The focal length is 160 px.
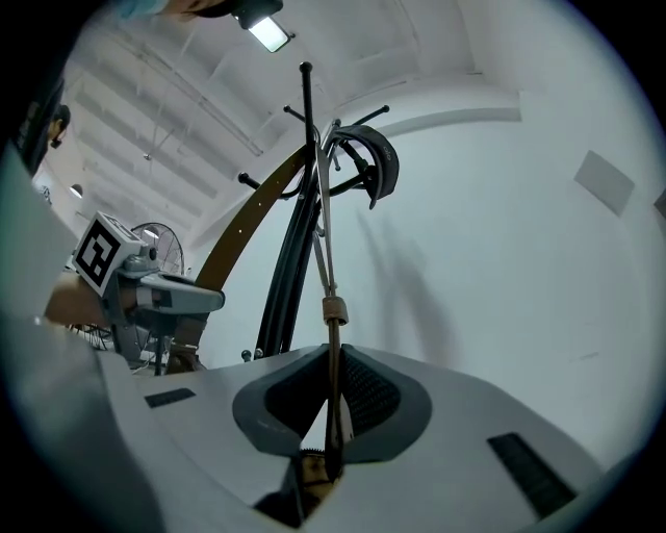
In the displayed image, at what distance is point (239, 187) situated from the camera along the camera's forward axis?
1.694 metres

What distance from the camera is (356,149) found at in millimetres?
752

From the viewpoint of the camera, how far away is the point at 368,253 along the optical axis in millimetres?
491

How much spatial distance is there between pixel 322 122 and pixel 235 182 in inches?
68.25

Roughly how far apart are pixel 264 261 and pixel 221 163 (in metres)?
3.038

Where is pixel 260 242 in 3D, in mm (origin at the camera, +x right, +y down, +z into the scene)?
(-449, -141, 877)

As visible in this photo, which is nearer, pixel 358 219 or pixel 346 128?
pixel 346 128

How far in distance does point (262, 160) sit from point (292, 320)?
223.1 centimetres

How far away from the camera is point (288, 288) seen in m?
0.218

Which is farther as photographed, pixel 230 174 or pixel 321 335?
pixel 230 174

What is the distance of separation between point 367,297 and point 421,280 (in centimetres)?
15.5

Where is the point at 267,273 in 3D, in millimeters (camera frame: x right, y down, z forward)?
(-329, 36, 724)

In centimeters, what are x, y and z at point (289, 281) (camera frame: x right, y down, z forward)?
(-6.7, 2.3, 22.0)

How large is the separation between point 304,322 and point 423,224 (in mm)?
494

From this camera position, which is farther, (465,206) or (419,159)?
(419,159)

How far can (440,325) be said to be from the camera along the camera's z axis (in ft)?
1.042

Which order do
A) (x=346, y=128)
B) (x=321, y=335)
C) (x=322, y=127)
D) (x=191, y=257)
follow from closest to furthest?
(x=346, y=128) → (x=321, y=335) → (x=322, y=127) → (x=191, y=257)

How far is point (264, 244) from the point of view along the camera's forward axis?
2.756ft

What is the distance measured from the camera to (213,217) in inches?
77.96

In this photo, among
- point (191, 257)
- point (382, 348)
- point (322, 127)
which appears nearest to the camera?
point (382, 348)

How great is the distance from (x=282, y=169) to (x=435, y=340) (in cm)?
46.9

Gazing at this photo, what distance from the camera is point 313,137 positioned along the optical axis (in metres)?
0.234

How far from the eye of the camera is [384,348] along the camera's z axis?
364 millimetres
